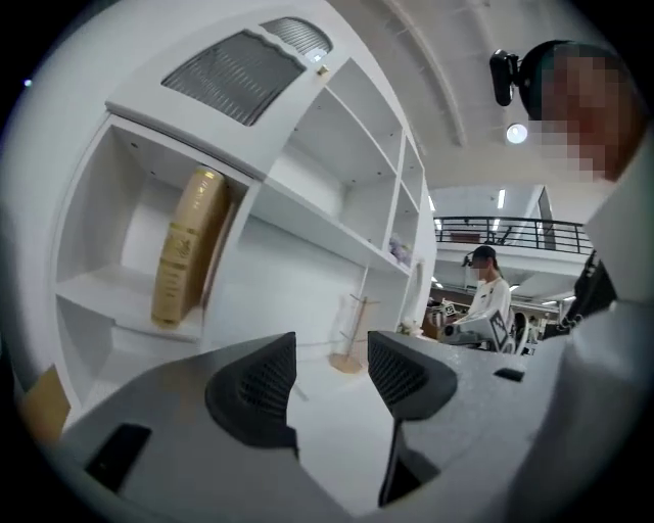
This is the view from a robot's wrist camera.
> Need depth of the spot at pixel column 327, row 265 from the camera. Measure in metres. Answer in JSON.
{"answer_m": 0.656}
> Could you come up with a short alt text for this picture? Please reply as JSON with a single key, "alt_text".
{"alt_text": "Fisheye view past two black gripper fingers toward a white shelving unit, with people wearing head-mounted gear on the right"}
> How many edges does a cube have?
A cube has 12 edges.
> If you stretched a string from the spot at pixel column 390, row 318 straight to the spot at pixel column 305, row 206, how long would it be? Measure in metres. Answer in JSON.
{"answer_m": 0.637}
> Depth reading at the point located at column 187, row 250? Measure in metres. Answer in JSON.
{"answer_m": 0.157}
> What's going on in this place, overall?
This is a wide fisheye view of a bright indoor space, with a white shelving unit on the left and black gripper fingers in the foreground. A person with a device on their head is close by at the upper right, and another person in a white top and dark headwear is further back. Behind them there is an upper level with a dark railing.
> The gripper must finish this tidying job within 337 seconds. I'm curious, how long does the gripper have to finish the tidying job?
The gripper has 337 seconds to finish the job.
